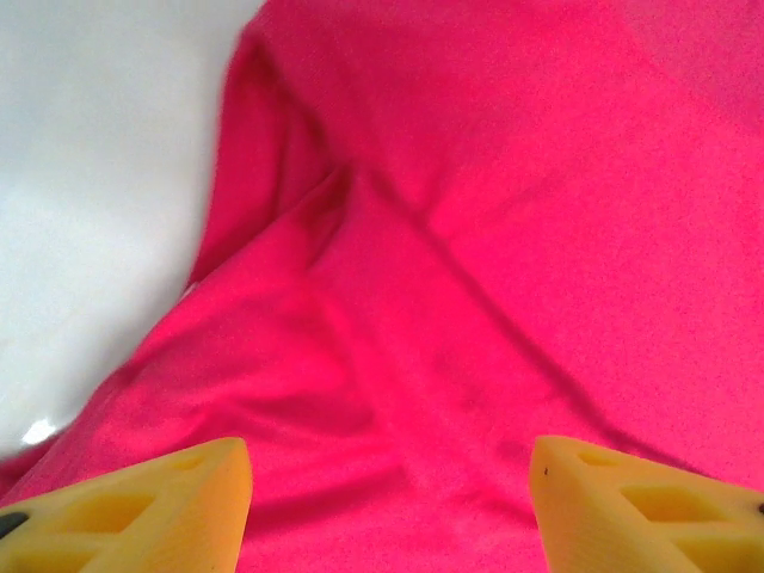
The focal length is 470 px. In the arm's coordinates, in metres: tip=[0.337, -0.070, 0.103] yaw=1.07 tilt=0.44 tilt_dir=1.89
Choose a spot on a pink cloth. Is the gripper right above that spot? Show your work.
Pink cloth: pixel (484, 235)
Going straight down, the gripper lands at: (321, 355)
Offset right in the image ≈ 0.065 m
Offset up in the image ≈ 0.042 m
Image right, in the arm's axes = (cos(yaw), sin(yaw)) = (cos(1.07), sin(1.07)) = (0.480, 0.877)
Image up, in the arm's axes = (-sin(yaw), cos(yaw)) = (-0.877, 0.480)
Move = offset right × image right + offset up × image up = 0.065 × (0.480, 0.877) + 0.042 × (-0.877, 0.480) = (-0.006, 0.077) m
Goal = tip + move = (0.337, -0.070) + (-0.006, 0.077) = (0.331, 0.007) m
Distance to move = √((-0.006)² + 0.077²) = 0.077 m
Lined up (within 0.02 m)? 0.077 ≥ 0.02, so no
